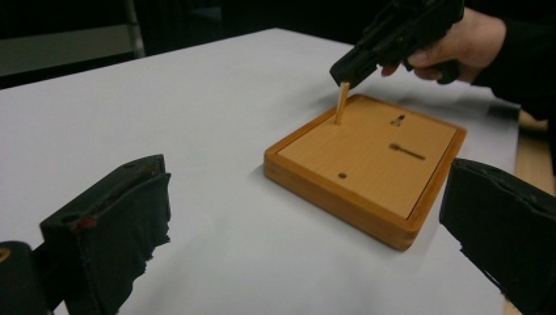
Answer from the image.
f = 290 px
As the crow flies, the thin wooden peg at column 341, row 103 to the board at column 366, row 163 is 7.3 cm.
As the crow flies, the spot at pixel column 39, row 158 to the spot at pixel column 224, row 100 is 18.6 cm.
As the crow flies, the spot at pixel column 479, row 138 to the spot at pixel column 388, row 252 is 20.9 cm.
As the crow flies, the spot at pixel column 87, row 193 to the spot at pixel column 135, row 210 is 1.1 cm.
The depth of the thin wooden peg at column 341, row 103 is 26.6 cm.
